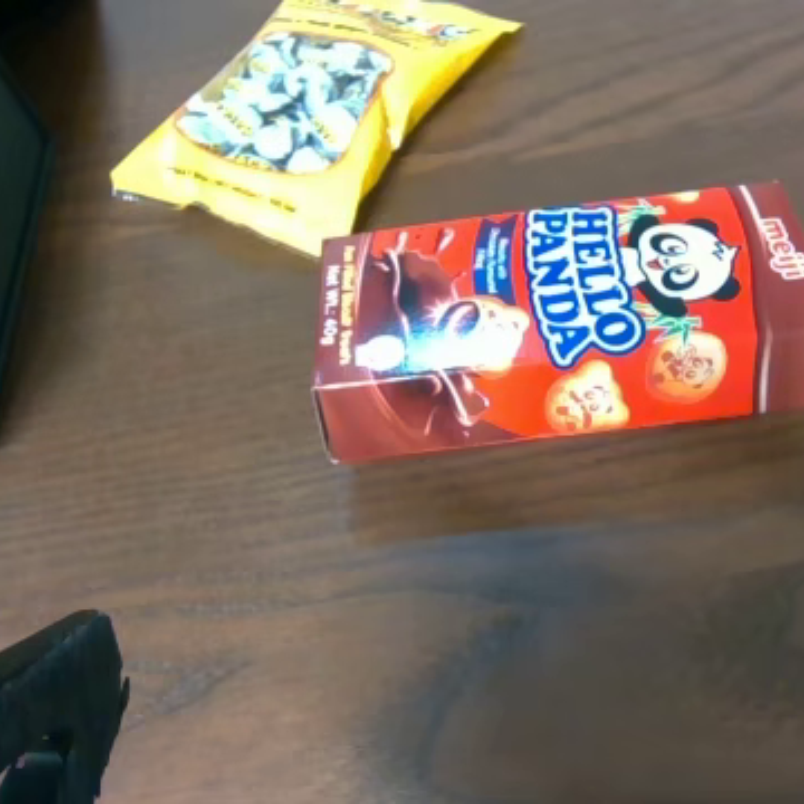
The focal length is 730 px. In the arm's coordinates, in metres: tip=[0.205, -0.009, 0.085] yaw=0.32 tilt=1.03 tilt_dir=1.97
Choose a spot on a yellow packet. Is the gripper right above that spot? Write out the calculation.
Yellow packet: pixel (271, 152)
Going straight down, the gripper lands at: (511, 767)
Offset right in the picture ≈ -0.084 m
Offset up in the picture ≈ 0.210 m
Picture right, in the arm's axes = (cos(yaw), sin(yaw)) = (cos(0.32), sin(0.32)) = (0.949, 0.315)
Picture up, in the arm's axes = (-sin(yaw), cos(yaw)) = (-0.315, 0.949)
Move = offset right × picture right + offset up × picture up = -0.084 × (0.949, 0.315) + 0.210 × (-0.315, 0.949) = (-0.146, 0.173) m
Target = tip + move = (0.205, -0.009) + (-0.146, 0.173) = (0.059, 0.164) m
Length of the move = √((-0.146)² + 0.173²) = 0.226 m
Lined up (within 0.02 m)? 0.226 ≥ 0.02, so no
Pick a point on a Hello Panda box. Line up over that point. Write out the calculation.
Hello Panda box: pixel (624, 313)
Going straight down, the gripper lands at: (511, 767)
Offset right in the picture ≈ 0.036 m
Offset up in the picture ≈ 0.103 m
Picture right, in the arm's axes = (cos(yaw), sin(yaw)) = (cos(0.32), sin(0.32)) = (0.949, 0.315)
Picture up, in the arm's axes = (-sin(yaw), cos(yaw)) = (-0.315, 0.949)
Move = offset right × picture right + offset up × picture up = 0.036 × (0.949, 0.315) + 0.103 × (-0.315, 0.949) = (0.002, 0.109) m
Target = tip + move = (0.205, -0.009) + (0.002, 0.109) = (0.207, 0.100) m
Length of the move = √(0.002² + 0.109²) = 0.109 m
Already lined up (within 0.02 m)? 0.109 ≥ 0.02, so no
